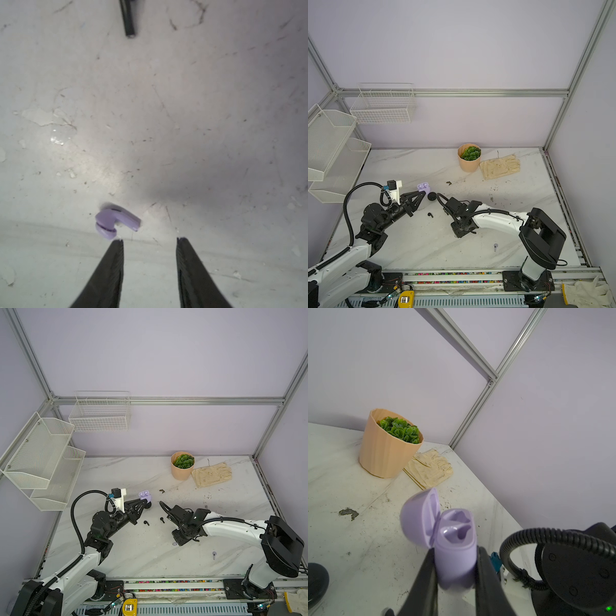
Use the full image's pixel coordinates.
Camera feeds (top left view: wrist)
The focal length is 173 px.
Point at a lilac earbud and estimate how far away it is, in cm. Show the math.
Pixel: (116, 219)
Endpoints: (105, 237), (126, 210)
Apparent size = √((126 − 105)² + (237 − 210)²) = 34 px
Physical size ≈ 2.7 cm
Distance from the camera = focal length × physical size ÷ apparent size = 173 × 2.7 ÷ 34 = 13.7 cm
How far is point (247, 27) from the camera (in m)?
0.10
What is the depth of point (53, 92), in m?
0.11
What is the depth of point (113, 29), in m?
0.10
